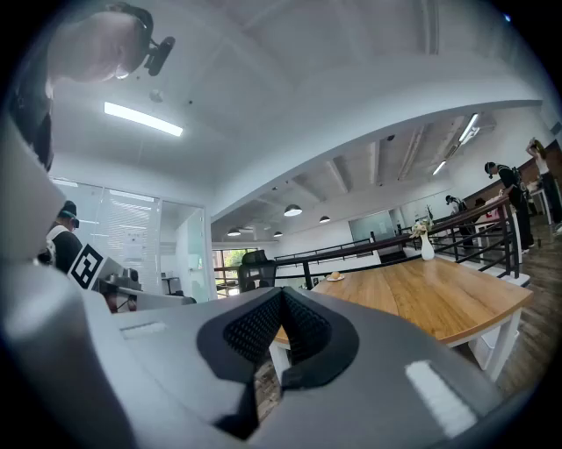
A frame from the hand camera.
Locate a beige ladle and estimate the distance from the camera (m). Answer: I don't see the beige ladle anywhere in the frame.
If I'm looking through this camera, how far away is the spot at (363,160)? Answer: 4.24 m.
